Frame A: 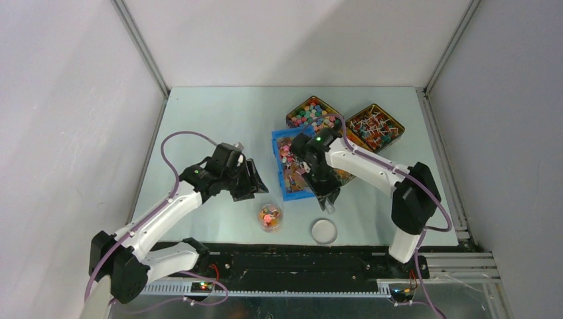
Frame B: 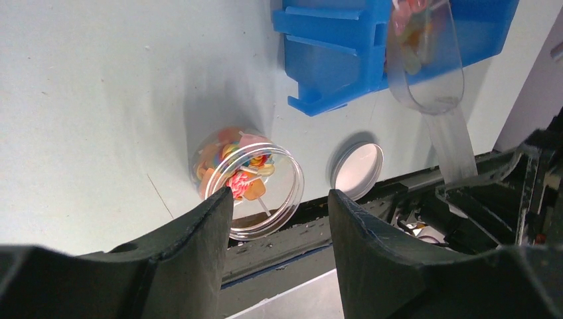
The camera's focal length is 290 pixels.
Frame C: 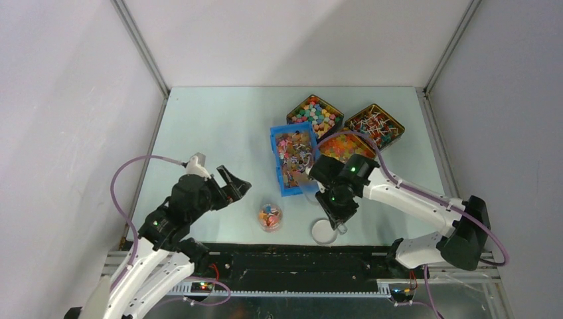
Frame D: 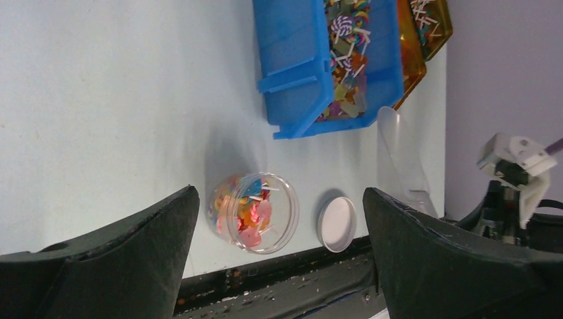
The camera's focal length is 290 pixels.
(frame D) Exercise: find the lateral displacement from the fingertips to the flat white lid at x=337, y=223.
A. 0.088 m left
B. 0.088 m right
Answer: B
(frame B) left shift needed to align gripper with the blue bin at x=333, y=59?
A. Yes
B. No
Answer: B
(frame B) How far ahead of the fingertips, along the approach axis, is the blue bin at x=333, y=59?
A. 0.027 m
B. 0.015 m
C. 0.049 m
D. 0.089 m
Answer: D
